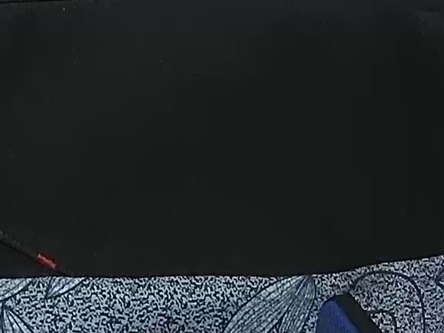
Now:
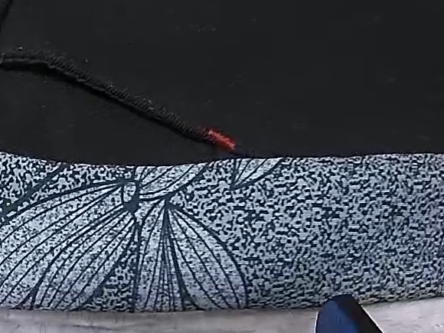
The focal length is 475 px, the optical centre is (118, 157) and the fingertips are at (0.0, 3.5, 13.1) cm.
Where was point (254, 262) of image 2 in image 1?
out of view
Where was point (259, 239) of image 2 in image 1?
out of view
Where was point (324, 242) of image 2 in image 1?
out of view
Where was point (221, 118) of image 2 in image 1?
[51, 244]
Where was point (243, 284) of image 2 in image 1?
out of view
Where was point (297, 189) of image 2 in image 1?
[90, 302]
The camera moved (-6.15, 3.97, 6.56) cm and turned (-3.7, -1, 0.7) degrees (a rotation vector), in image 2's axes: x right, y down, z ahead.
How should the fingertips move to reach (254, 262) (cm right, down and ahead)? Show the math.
Same point in image 1: out of view, so can't triangulate
Depth by eye ~ 13.1 cm
Right of the camera ~ 3.9 cm
Down from the camera ~ 3.0 cm
Offset = (right, down, depth) - fingertips = (3.9, 3.0, 13.1) - (0.0, 3.5, 13.1) = (3.9, -0.5, 0.0) cm
Between the fingers? maybe
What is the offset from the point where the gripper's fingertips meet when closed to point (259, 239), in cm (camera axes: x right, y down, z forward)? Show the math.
Same point in image 1: out of view, so can't triangulate
Depth by eye ~ 13.3 cm
Right of the camera ~ 4.1 cm
Down from the camera ~ 2.4 cm
Offset = (right, down, depth) - fingertips = (4.1, 2.4, 13.3) - (0.0, 3.5, 13.1) = (4.1, -1.1, 0.2) cm
Between the fingers? maybe
